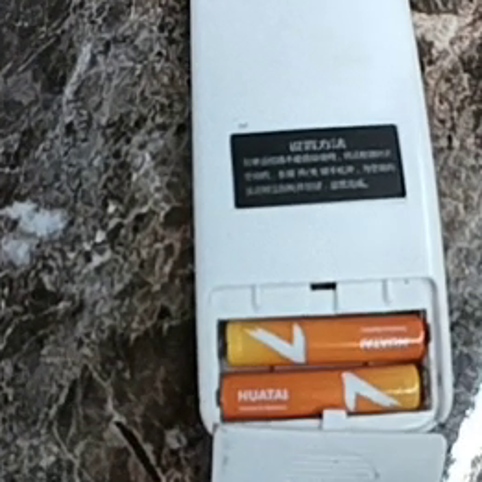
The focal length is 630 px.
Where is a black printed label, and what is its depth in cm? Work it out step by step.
Location: (329, 163)
Opposite edges: (232, 171), (400, 160)
Span in the image = √((400 - 232)² + (171 - 160)²) = 168 px
Physical span ≈ 3.7 cm
Distance from the camera = focal length × physical span / span in the image = 630 × 3.7 / 168 = 13.9 cm
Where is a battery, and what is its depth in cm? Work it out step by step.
Location: (362, 390)
Opposite edges: (220, 398), (419, 387)
Span in the image = √((419 - 220)² + (398 - 387)²) = 199 px
Physical span ≈ 4.3 cm
Distance from the camera = focal length × physical span / span in the image = 630 × 4.3 / 199 = 13.6 cm
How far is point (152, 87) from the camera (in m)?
0.16
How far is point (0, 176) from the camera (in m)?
0.16
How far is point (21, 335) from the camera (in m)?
0.15
